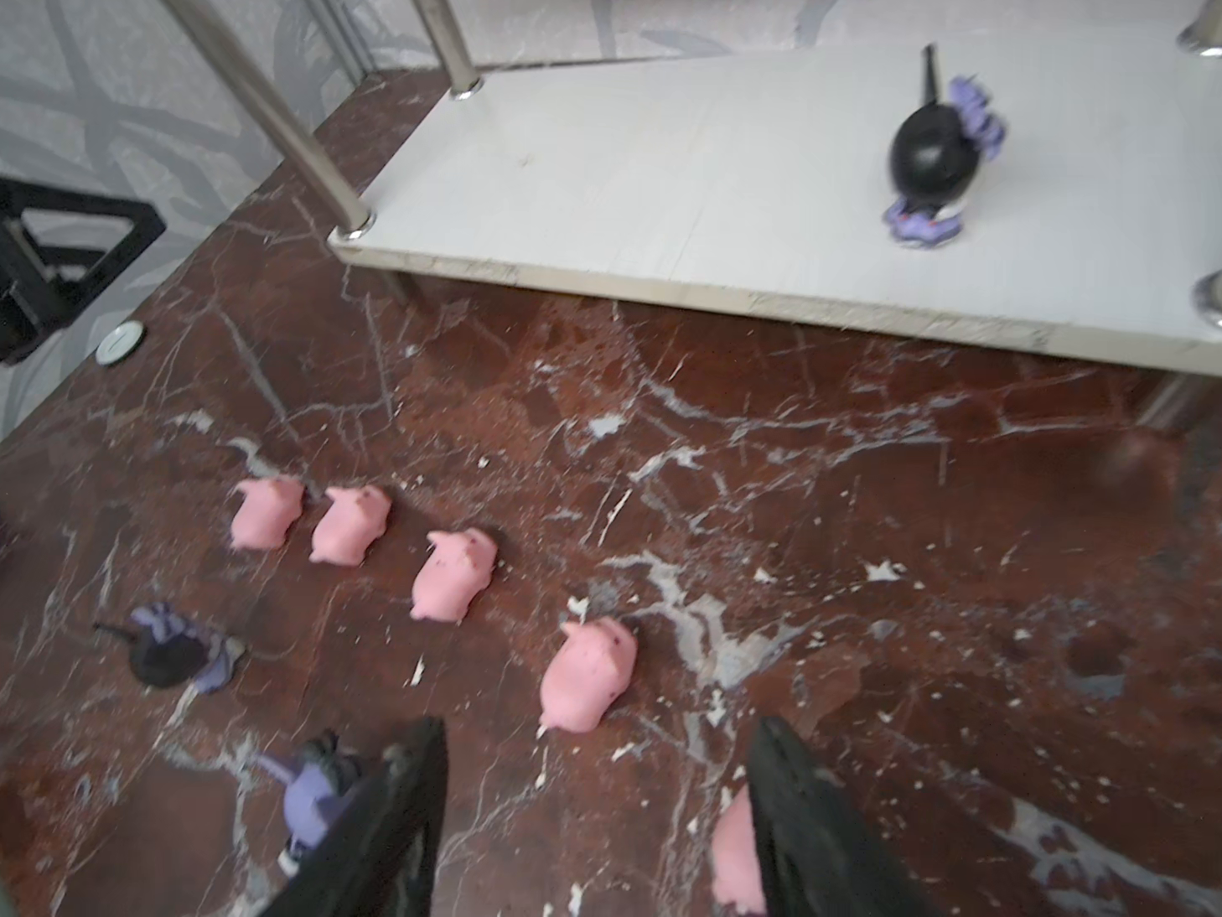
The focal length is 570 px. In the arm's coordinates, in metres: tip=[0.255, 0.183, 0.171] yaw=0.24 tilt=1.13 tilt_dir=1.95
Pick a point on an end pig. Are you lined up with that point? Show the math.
End pig: at (732, 855)
Where the gripper would land, going straight down: (718, 821)
Error right in the picture: about 0.007 m
Error up in the picture: about -0.011 m
Picture right, in the arm's axes = (cos(yaw), sin(yaw)) = (cos(0.24), sin(0.24)) = (0.971, 0.238)
Picture up, in the arm's axes = (-sin(yaw), cos(yaw)) = (-0.238, 0.971)
Move = error right * picture right + error up * picture up = 0.007 * (0.971, 0.238) + (-0.011) * (-0.238, 0.971) = (0.009, -0.009) m
New position = tip + move = (0.255, 0.183) + (0.009, -0.009) = (0.264, 0.174) m
Distance to move = sqrt(0.009^2 + (-0.009)^2) = 0.013 m
Lined up (within 0.02 m)? 0.013 < 0.02, so yes
